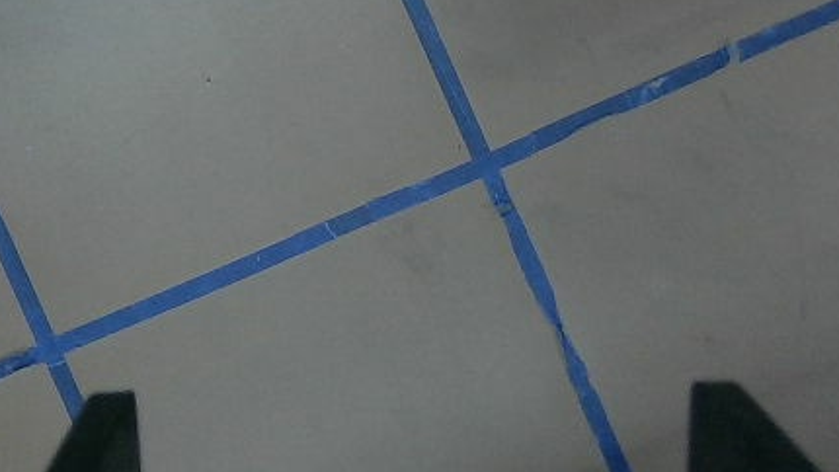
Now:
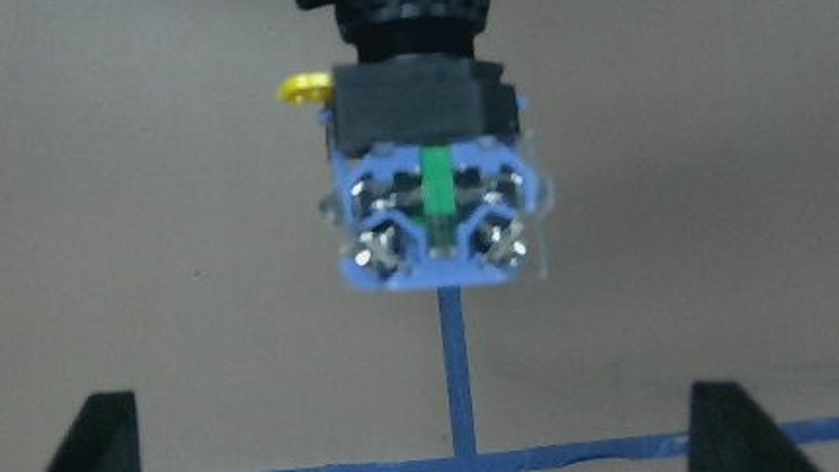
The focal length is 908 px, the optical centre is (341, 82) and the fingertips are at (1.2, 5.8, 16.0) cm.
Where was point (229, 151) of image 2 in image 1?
out of view
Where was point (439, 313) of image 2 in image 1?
[422, 45]
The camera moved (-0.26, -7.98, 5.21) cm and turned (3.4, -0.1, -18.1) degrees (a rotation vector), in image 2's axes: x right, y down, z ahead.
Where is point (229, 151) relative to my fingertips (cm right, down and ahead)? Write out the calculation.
In image 1: out of view, so can't triangulate
Depth by eye: about 40.4 cm
Right of the camera = (x - centre x) * depth / focal length = (229 - 341) * 40.4 / 908 = -5.0 cm
Down from the camera = (y - centre y) * depth / focal length = (151 - 82) * 40.4 / 908 = 3.1 cm
Offset = (right, down, depth) - fingertips = (-5.0, 3.1, 40.4) - (1.2, 5.8, 16.0) = (-6.2, -2.7, 24.4) cm
Would the fingertips close on that exact spot? no
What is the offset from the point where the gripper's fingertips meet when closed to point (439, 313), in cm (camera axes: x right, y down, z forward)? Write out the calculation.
In image 1: (422, 45)
Lens distortion: small
With the camera's turn undone = (422, 45) rotated by (-3.4, 0.1, 18.1) degrees = (423, 125)
Shift in y = 125 - 313 = -188 px
Pixels from centre = 125 - 82 = 43 px
Depth = (focal length * move down - pixels from centre * move ahead) / shift = (908 * (-7.98) - 43 * 5.21) / (-188) = (-7245.84 - 224.03) / (-188) = -7469.87 / (-188) = 39.7 cm
Right of the camera = (x - centre x) * depth / focal length = (439 - 341) * 39.7 / 908 = 4.3 cm
Down from the camera = (y - centre y) * depth / focal length = (313 - 82) * 39.7 / 908 = 10.1 cm
Offset = (right, down, depth) - fingertips = (4.3, 10.1, 39.7) - (1.2, 5.8, 16.0) = (3.1, 4.3, 23.7) cm
Would the fingertips close on that exact spot? no
